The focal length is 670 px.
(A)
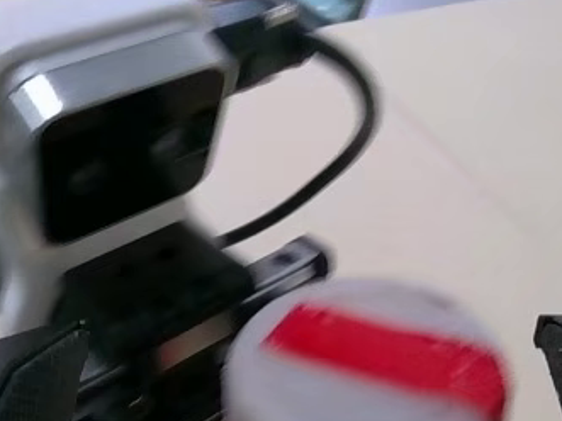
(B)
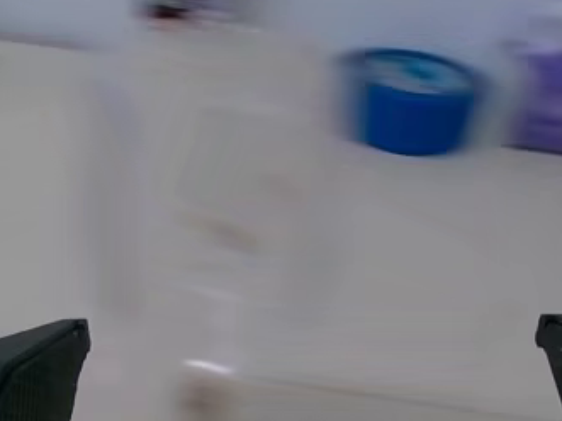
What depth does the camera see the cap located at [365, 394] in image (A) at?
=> 10.3 cm or so.
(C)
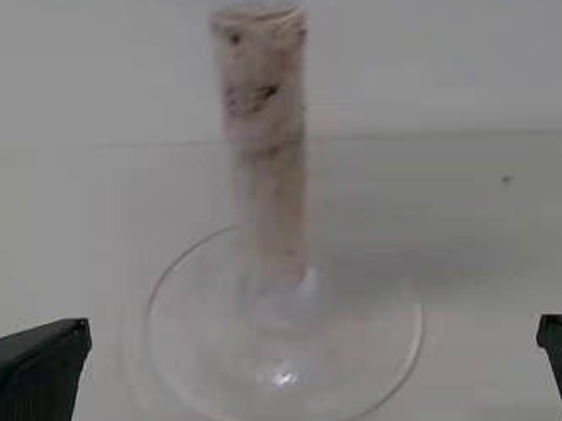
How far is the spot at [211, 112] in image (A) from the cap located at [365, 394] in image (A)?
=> I get 6.8 cm.
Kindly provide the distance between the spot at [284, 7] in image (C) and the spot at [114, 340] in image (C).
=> Roughly 10.4 cm.
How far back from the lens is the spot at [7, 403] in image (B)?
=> Somewhere near 6.9 cm.
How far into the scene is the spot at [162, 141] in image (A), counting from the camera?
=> Its depth is about 13.8 cm.
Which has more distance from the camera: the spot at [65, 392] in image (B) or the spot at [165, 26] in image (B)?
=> The spot at [165, 26] in image (B) is further.
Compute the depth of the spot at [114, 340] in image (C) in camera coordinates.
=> I'd say 17.6 cm.
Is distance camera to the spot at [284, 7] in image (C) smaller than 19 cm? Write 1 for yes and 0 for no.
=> 1
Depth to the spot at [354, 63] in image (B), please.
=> That's 62.2 cm.
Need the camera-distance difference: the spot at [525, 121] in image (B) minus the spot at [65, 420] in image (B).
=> Around 48.3 cm deeper.
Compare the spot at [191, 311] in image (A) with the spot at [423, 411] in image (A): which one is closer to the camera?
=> Looks like the spot at [423, 411] in image (A).
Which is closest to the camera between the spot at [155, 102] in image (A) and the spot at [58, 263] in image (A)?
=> The spot at [155, 102] in image (A) is nearer the lens.
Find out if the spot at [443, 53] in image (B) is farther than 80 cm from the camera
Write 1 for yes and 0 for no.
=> 0
